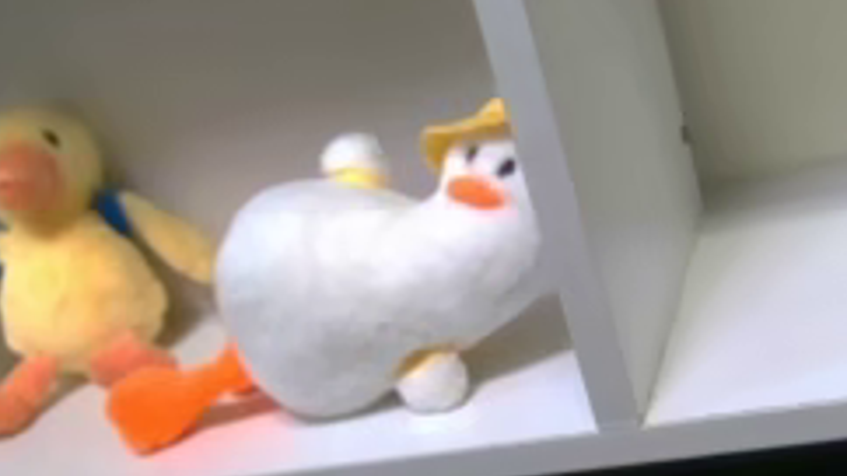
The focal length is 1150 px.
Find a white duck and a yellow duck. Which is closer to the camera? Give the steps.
White duck: at (372, 281), depth ≈ 30.8 cm
Yellow duck: at (57, 253), depth ≈ 39.4 cm
Compare the depths: 30.8 < 39.4
Closer to the camera: white duck
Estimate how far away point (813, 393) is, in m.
0.274
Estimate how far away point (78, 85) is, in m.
0.412
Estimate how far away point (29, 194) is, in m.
0.383
